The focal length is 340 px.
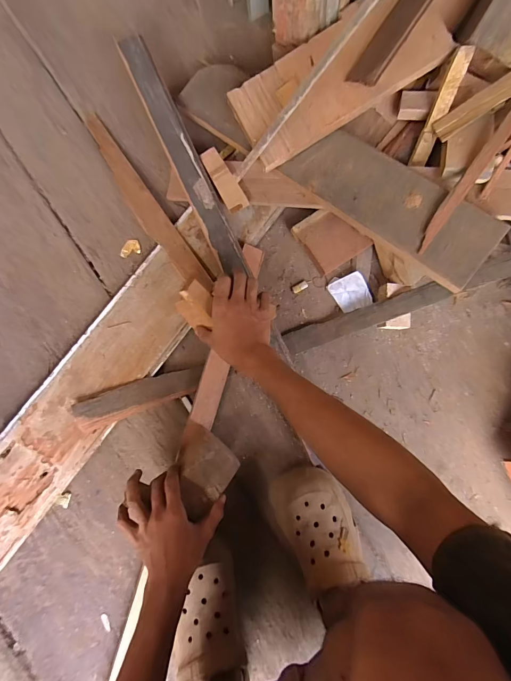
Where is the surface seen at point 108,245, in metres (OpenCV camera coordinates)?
(-0.253, -0.165, 0.582)

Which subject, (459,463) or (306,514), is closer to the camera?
(306,514)

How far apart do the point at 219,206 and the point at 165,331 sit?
225 millimetres

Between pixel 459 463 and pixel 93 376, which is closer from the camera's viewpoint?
pixel 93 376

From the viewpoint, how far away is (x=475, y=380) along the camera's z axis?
618 millimetres

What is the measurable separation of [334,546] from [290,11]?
0.800m

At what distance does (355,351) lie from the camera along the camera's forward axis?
1.966ft

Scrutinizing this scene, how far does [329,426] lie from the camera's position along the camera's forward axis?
37.9 centimetres

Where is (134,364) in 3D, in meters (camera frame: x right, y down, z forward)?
(-0.197, 0.039, 0.552)

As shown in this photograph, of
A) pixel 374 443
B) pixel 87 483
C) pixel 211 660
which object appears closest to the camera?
pixel 374 443

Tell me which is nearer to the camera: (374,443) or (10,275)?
(374,443)

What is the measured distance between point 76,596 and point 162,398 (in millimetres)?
336

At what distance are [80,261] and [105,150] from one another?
196 mm

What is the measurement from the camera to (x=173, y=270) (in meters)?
0.565

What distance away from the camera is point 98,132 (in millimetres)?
592

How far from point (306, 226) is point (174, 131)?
0.850 ft

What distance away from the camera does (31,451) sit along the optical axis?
0.525 metres

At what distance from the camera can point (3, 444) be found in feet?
1.713

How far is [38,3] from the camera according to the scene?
1.970 feet

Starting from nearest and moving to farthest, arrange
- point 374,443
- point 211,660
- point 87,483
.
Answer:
point 374,443 < point 211,660 < point 87,483

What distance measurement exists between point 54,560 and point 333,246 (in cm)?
68.5

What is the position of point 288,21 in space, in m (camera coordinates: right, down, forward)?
(0.051, -0.492, 0.520)

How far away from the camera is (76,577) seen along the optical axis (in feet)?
1.758
